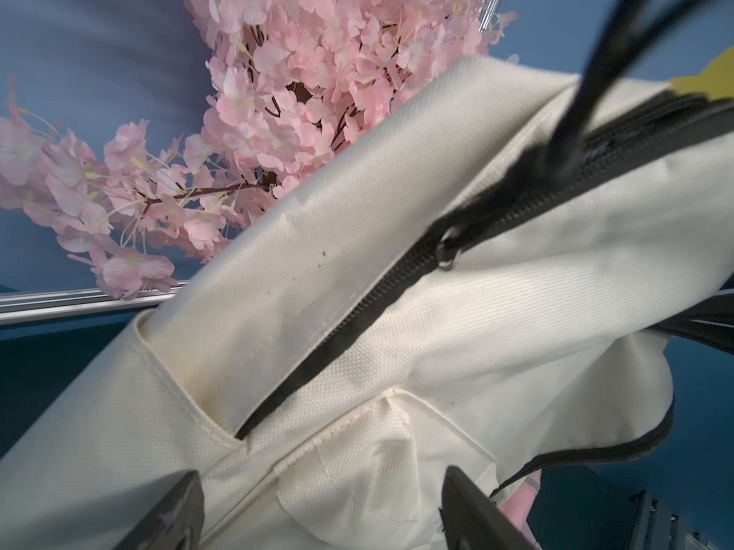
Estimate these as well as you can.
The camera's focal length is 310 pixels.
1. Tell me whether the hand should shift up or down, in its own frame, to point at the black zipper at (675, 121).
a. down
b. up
b.
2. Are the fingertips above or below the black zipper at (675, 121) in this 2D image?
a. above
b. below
b.
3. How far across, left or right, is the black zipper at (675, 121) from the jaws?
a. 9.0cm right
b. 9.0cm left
a.
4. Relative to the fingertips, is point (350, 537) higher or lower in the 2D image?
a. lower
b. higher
a.
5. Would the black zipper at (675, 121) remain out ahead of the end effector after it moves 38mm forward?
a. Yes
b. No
b.
